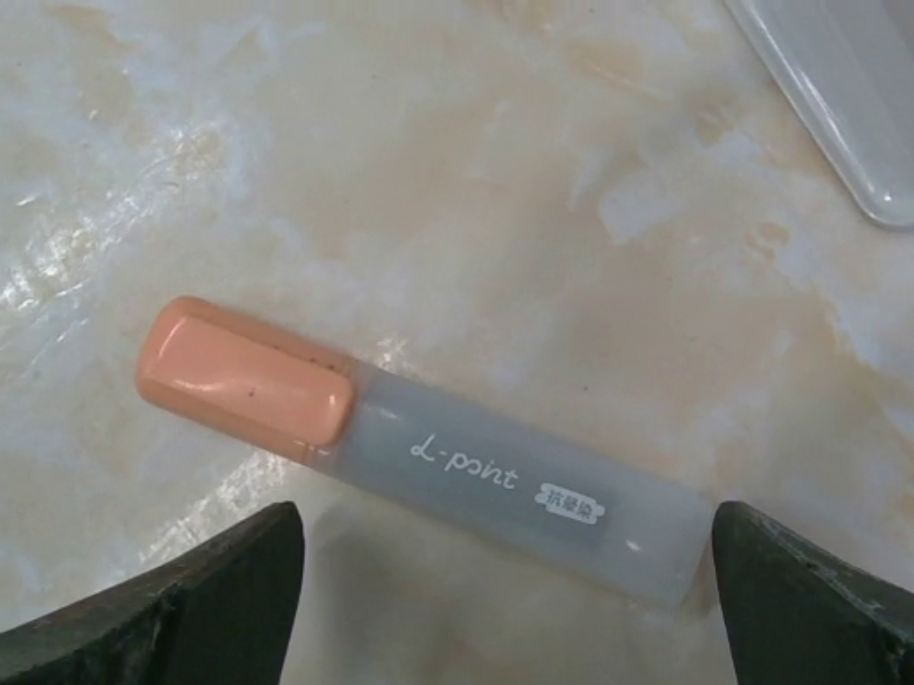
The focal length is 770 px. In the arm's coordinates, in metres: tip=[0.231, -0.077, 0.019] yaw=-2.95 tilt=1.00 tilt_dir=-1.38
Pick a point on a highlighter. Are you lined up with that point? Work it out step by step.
Highlighter: at (319, 407)
Where the gripper would land if lowered vertically: (506, 535)
Error right in the image ≈ -0.036 m
Error up in the image ≈ 0.024 m
Image right, in the arm's axes = (cos(yaw), sin(yaw)) = (cos(-2.95), sin(-2.95)) = (-0.982, -0.190)
Image up, in the arm's axes = (-sin(yaw), cos(yaw)) = (0.190, -0.982)
Move = error right * image right + error up * image up = -0.036 * (-0.982, -0.190) + 0.024 * (0.190, -0.982) = (0.040, -0.017) m
New position = tip + move = (0.231, -0.077) + (0.040, -0.017) = (0.271, -0.094) m
Length of the move = sqrt(0.040^2 + (-0.017)^2) = 0.043 m
Lined up (within 0.02 m)? 0.043 >= 0.02, so no
